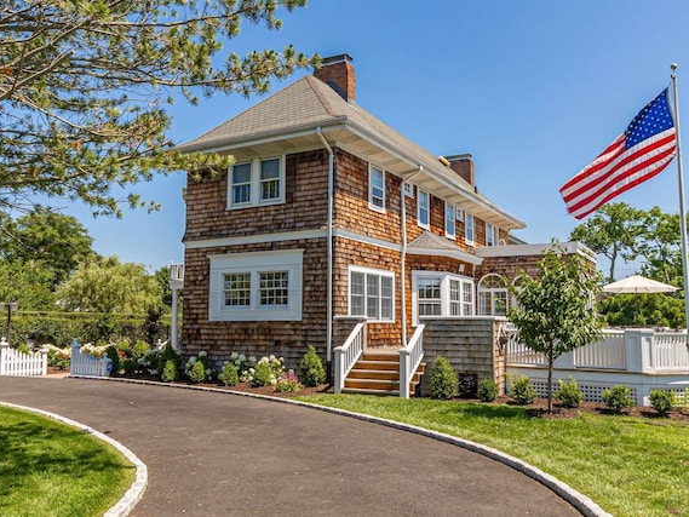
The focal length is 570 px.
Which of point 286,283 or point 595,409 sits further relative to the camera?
point 286,283

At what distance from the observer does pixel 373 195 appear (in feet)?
54.2

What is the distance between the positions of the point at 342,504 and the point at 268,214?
10989 millimetres

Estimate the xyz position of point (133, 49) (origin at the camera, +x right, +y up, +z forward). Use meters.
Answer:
(-2.47, 2.46, 6.70)

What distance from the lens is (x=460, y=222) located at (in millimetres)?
21940

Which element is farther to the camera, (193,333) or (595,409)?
(193,333)

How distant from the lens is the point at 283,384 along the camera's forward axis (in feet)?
43.7

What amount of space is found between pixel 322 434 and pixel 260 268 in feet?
24.4

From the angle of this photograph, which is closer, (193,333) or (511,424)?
(511,424)

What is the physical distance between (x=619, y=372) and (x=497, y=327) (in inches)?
109

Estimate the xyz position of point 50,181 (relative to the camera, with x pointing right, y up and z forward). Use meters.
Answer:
(-3.48, 0.92, 6.80)

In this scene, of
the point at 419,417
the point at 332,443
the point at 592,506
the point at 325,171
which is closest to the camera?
the point at 592,506

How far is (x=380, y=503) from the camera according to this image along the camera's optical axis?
18.5 ft

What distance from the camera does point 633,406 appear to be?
38.0 ft

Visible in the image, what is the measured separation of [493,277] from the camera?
2125 centimetres

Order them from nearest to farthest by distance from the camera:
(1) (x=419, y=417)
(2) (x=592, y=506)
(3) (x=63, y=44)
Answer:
(2) (x=592, y=506), (3) (x=63, y=44), (1) (x=419, y=417)

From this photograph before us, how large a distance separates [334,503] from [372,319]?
10.0m

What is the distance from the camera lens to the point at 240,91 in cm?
724

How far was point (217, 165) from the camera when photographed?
25.6 feet

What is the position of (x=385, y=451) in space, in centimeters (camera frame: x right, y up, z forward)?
(58, -268, 787)

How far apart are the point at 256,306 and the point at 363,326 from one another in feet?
10.8

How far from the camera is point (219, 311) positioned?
1614cm

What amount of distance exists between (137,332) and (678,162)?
75.1 feet
